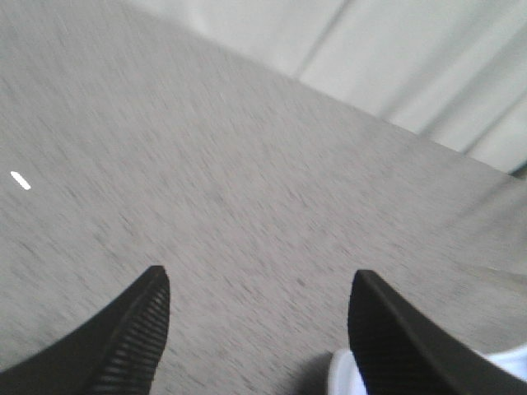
Which way should you move, and how far in each direction, so you point directly at the slipper at <343, 374>?

1.7 inches to the right / 3.9 inches down.

How far must you still advance to be level with the slipper at <343, 374>?

2.7 inches.

